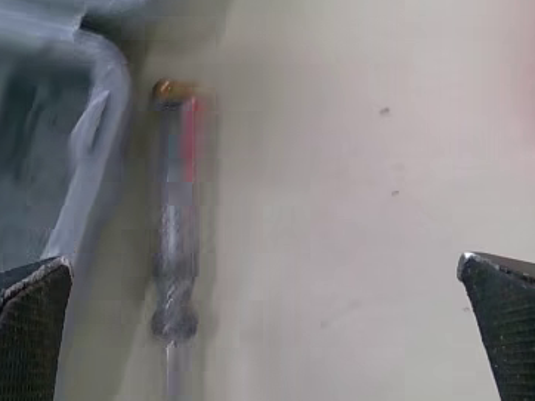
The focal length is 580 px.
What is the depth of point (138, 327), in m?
0.165
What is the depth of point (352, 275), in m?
0.161
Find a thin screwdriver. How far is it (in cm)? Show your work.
Pixel: (175, 321)
Endpoints: (152, 331), (195, 331)
Span in pixels = 195 − 152 = 43 px
Real span ≈ 1.2 cm
Distance from the camera = focal length × real span / span in pixels = 580 × 1.2 / 43 = 16.2 cm
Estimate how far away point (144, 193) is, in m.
0.171
